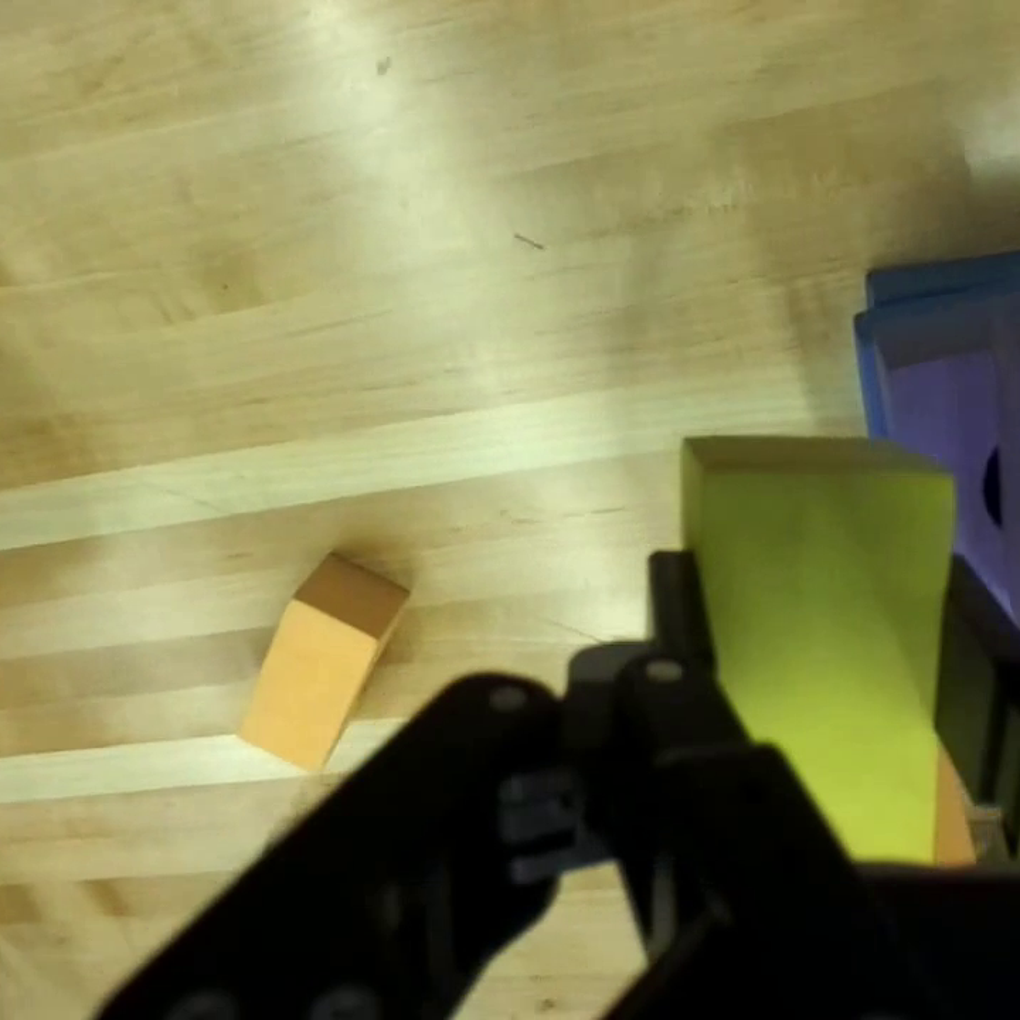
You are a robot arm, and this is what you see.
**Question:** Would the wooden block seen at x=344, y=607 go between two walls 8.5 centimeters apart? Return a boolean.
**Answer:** True

